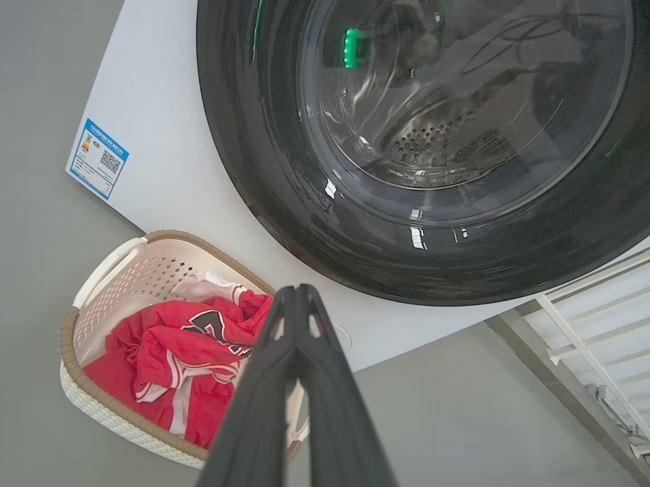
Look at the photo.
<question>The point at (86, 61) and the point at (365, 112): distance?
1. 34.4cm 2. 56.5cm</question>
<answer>2.</answer>
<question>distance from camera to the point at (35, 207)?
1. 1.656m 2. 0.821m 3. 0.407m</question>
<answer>3.</answer>
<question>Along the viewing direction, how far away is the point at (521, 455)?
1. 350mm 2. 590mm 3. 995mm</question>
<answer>3.</answer>
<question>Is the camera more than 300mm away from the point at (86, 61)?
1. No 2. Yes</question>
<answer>2.</answer>
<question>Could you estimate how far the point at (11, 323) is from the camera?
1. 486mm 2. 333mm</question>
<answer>2.</answer>
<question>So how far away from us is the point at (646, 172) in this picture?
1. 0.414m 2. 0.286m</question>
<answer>2.</answer>
